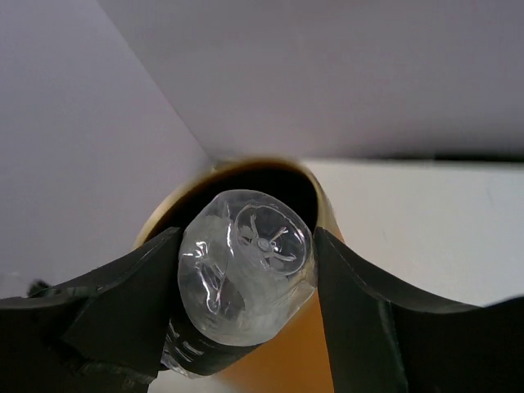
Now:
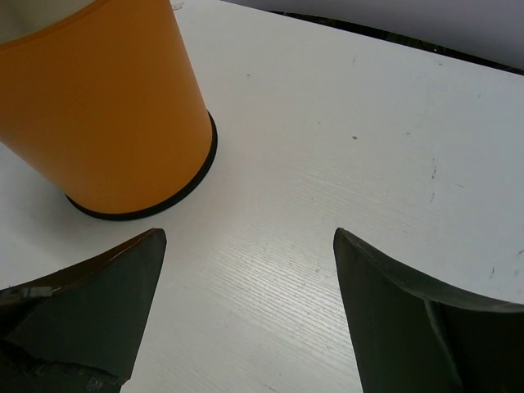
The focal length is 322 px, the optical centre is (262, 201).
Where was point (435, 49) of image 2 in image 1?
out of view
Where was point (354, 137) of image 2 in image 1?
out of view
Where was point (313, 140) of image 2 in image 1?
[479, 285]
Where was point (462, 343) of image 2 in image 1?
on the gripper
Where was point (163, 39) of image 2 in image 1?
hidden
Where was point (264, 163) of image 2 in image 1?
hidden
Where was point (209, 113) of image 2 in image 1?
hidden
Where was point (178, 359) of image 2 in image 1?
out of view
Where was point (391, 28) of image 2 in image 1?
[508, 137]
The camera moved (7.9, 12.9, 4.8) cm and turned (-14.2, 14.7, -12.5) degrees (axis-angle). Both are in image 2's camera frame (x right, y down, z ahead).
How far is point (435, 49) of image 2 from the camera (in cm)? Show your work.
Same point in image 1: out of view, so can't triangulate
Estimated depth ≈ 53.7 cm
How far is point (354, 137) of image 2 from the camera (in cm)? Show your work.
Same point in image 1: out of view, so can't triangulate
Estimated depth ≈ 44.5 cm
